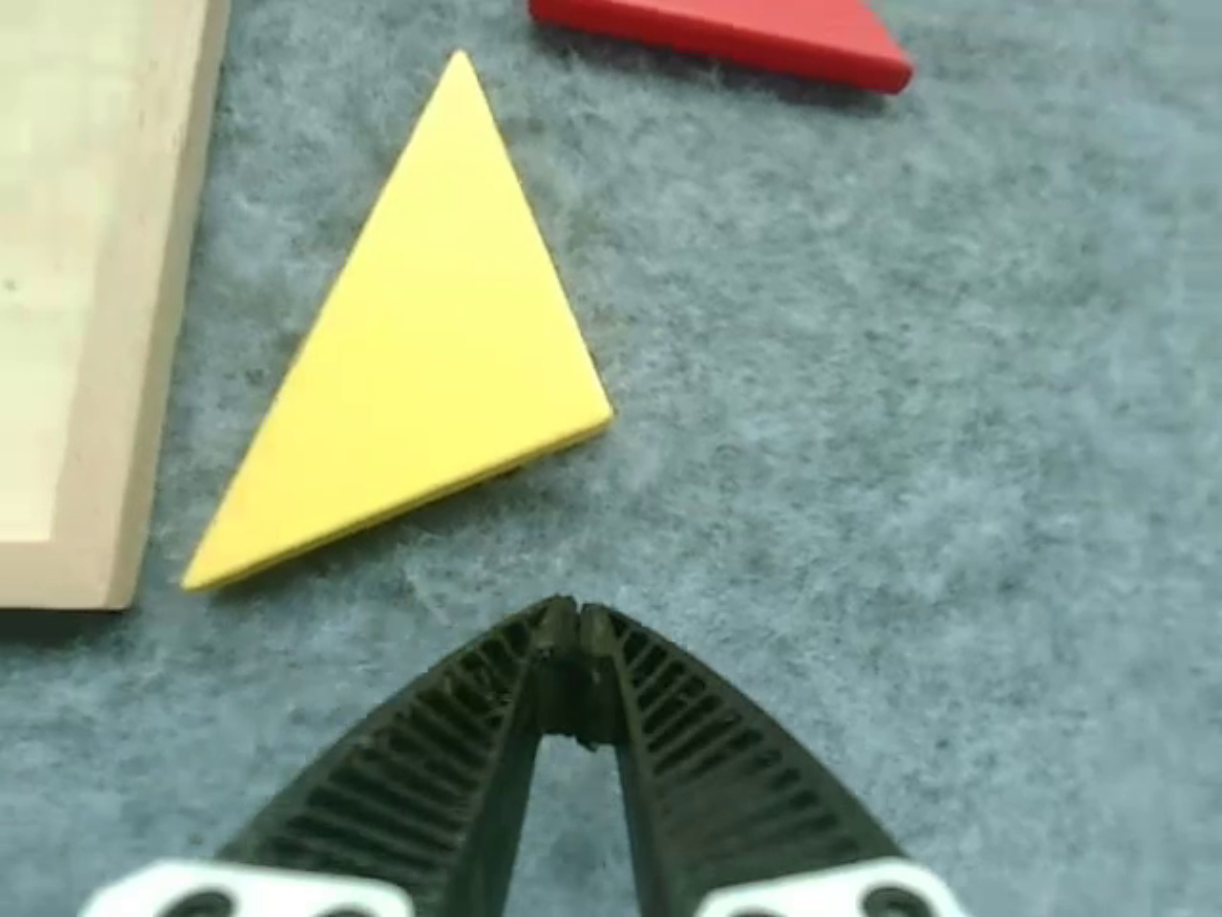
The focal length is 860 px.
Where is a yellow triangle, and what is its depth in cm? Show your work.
Location: (443, 371)
Edge pixels: (318, 317), (564, 445)
Apparent size = √((564 - 318)² + (445 - 317)²) = 277 px
True size ≈ 4.3 cm
Distance = focal length · true size / apparent size = 860 · 4.3 / 277 = 13.4 cm
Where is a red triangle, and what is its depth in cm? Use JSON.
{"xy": [825, 39], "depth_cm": 15.0}
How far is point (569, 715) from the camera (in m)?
0.114
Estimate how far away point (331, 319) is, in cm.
13.5
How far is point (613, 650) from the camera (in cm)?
11.3
